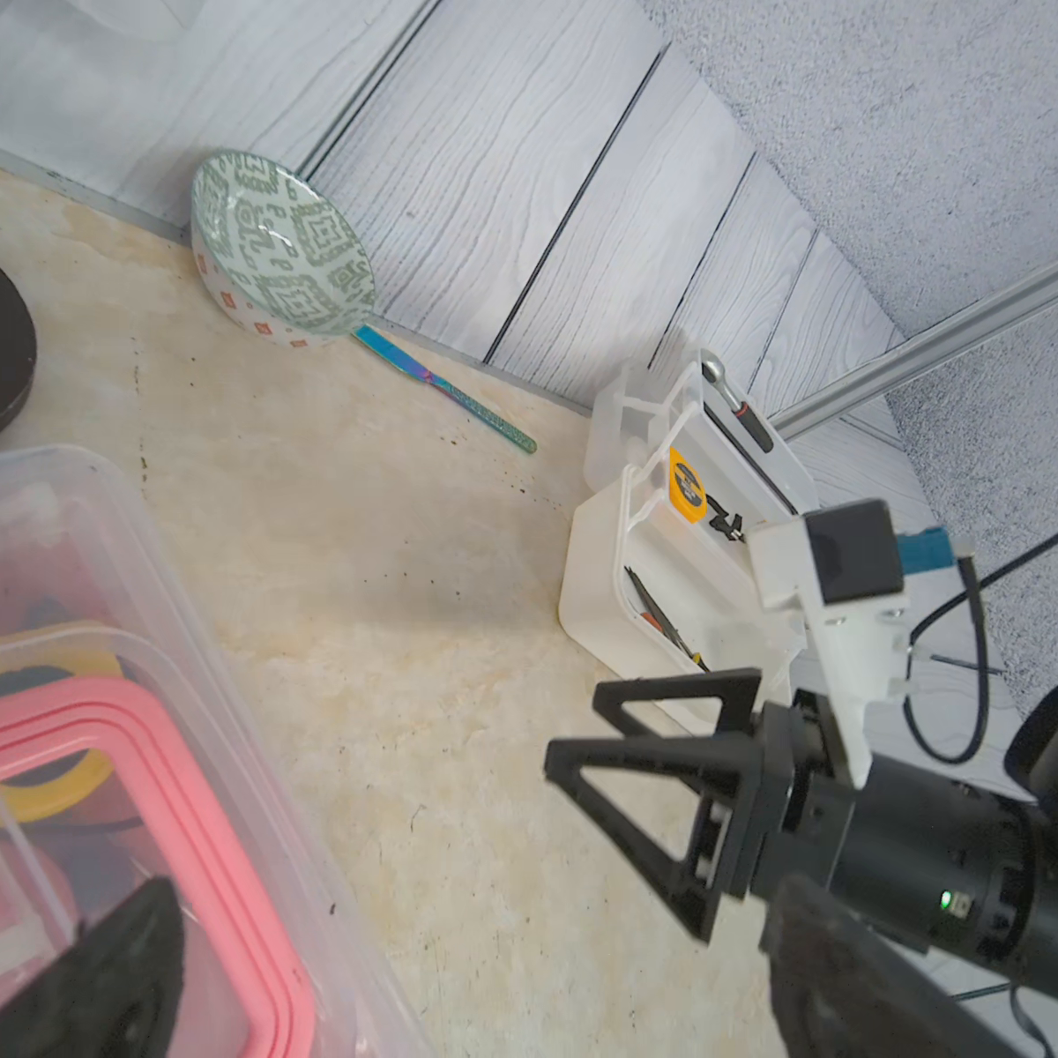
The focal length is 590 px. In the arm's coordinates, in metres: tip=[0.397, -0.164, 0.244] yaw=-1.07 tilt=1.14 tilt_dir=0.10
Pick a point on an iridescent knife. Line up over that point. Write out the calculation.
Iridescent knife: at (383, 343)
Where the gripper would land: (106, 910)
Gap right in the picture ~ 0.098 m
Gap up in the picture ~ 0.362 m
Picture right, in the arm's axes = (cos(yaw), sin(yaw)) = (cos(-1.07), sin(-1.07)) = (0.480, -0.877)
Picture up, in the arm's axes = (-sin(yaw), cos(yaw)) = (0.877, 0.480)
Move = gap right * picture right + gap up * picture up = 0.098 * (0.480, -0.877) + 0.362 * (0.877, 0.480) = (0.365, 0.088) m
Goal = tip + move = (0.397, -0.164) + (0.365, 0.088) = (0.762, -0.076) m
Length of the move = sqrt(0.365**2 + 0.088**2) = 0.375 m
Lined up before moving (within 0.02 m)? 0.375 >= 0.02, so no
